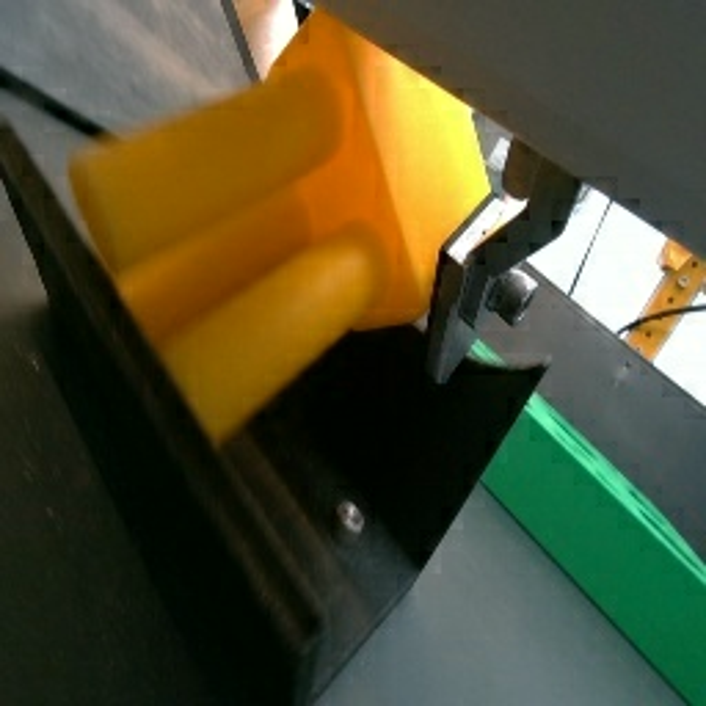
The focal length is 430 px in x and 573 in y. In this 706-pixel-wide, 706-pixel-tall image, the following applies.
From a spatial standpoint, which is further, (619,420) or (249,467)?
(619,420)

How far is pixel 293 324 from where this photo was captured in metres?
0.109

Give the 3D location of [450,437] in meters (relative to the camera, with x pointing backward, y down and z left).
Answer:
(-0.145, 0.021, -0.036)

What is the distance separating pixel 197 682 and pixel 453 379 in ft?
0.325

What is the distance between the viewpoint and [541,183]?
9.2cm

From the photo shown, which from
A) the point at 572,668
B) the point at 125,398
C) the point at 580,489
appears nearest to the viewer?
the point at 125,398

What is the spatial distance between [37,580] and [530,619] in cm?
19.6

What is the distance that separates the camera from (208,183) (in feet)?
0.319

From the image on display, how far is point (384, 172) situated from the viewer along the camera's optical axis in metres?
0.114

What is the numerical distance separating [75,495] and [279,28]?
11.8 cm

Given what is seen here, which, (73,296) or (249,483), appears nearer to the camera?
(73,296)

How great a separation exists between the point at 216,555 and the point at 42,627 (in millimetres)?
35

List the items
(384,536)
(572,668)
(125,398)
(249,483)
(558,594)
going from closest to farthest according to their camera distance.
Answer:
1. (125,398)
2. (249,483)
3. (384,536)
4. (572,668)
5. (558,594)

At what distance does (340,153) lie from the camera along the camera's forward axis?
0.115 m

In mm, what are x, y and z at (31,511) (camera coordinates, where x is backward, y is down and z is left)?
(-85, 24, 63)

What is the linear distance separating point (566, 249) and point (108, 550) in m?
0.918

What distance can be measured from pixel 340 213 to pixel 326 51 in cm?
3.1

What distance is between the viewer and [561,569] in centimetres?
28.0

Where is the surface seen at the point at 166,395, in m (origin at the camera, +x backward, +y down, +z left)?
(-0.070, 0.005, 0.029)

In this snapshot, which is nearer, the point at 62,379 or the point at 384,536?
the point at 62,379

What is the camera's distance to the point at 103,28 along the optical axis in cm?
29.2

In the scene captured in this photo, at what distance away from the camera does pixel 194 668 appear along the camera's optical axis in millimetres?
84

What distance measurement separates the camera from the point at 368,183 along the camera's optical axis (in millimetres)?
116
